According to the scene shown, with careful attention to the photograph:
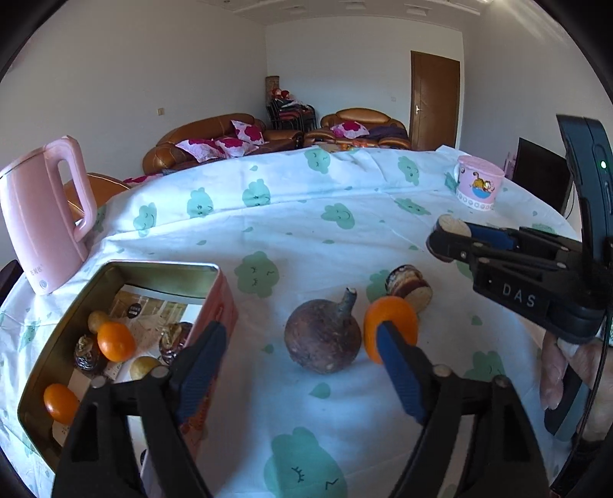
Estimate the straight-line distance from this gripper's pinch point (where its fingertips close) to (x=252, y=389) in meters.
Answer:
0.060

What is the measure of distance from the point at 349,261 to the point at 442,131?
4.402 metres

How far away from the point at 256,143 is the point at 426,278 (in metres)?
2.894

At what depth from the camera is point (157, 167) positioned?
1843mm

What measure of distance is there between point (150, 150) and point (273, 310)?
259.4cm

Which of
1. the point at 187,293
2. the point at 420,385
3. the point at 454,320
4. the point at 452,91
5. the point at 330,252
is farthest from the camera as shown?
the point at 452,91

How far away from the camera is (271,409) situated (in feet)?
0.416

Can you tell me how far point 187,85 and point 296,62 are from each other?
2243 mm

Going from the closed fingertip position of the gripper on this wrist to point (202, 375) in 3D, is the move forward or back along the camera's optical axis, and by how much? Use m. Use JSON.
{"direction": "back", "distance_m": 0.055}

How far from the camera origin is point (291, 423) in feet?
0.391

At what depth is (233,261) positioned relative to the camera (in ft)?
0.813

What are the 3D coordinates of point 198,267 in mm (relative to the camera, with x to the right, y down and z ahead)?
(-81, 5, 176)

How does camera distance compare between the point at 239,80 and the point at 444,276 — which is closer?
the point at 444,276

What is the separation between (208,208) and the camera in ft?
1.119

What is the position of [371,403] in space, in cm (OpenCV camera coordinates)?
(4.6, 9.1, 12.6)

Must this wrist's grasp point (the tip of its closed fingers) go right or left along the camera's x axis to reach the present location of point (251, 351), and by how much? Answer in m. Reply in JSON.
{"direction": "left", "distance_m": 0.036}

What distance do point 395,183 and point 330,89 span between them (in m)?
4.111

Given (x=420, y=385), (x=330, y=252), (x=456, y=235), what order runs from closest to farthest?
(x=420, y=385)
(x=456, y=235)
(x=330, y=252)

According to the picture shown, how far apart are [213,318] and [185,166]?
211.6 cm

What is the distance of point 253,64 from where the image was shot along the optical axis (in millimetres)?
2945

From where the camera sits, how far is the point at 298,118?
3.292m

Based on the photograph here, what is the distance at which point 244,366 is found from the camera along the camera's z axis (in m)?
0.153

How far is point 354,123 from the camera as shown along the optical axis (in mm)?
2974

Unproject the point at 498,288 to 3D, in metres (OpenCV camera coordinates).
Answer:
(0.098, 0.013, 0.085)

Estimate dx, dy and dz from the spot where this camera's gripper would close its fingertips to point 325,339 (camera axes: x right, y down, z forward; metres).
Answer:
(0.014, 0.009, -0.005)

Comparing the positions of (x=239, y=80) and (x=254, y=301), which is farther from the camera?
(x=239, y=80)

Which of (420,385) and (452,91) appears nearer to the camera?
(420,385)
